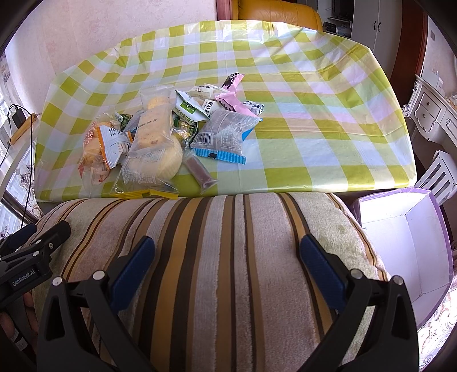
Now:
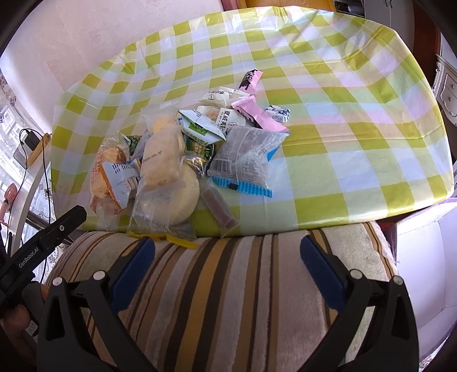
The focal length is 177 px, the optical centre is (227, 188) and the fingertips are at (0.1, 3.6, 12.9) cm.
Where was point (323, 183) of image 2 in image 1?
[289, 159]
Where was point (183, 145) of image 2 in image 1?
[172, 122]
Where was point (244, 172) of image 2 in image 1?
[223, 141]
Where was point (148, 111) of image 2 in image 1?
[145, 91]
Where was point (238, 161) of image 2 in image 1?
[218, 133]
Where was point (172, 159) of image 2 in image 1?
[165, 125]
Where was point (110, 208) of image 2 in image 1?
[96, 174]
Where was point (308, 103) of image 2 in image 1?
[280, 102]
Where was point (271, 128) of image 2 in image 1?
[247, 113]
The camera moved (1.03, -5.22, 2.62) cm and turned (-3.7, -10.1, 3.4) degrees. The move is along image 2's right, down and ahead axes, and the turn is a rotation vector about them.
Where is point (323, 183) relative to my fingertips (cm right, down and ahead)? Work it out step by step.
In image 1: (289, 159)
Lens distortion: significant, but it mostly cancels in the depth
With the camera's turn undone = (289, 159) rotated by (3.7, 10.1, -3.4) degrees = (326, 139)
Disparity in y = 139 - 183 = -44 px
Pixels from centre = 139 - 188 = -49 px
Depth = (focal length * move down - pixels from centre * move ahead) / disparity = (177 * (-5.22) - (-49) * 2.62) / (-44) = (-923.94 - (-128.38)) / (-44) = -795.56 / (-44) = 18.1 cm
Right of the camera ~ 10.9 cm
Down from the camera ~ -0.5 cm
From the fingertips = (right, down, depth) - fingertips = (10.9, -0.5, 18.1) - (0.1, 3.6, 12.9) = (10.8, -4.1, 5.2) cm
Would closing now pinch that exact spot? no
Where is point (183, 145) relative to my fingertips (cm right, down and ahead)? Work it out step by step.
In image 1: (172, 122)
Lens distortion: too large to triangulate
Depth by eye ~ 20.5 cm
Right of the camera ~ -5.3 cm
Down from the camera ~ -5.3 cm
From the fingertips = (right, down, depth) - fingertips = (-5.3, -5.3, 20.5) - (0.1, 3.6, 12.9) = (-5.4, -8.9, 7.6) cm
Would closing now pinch that exact spot? no
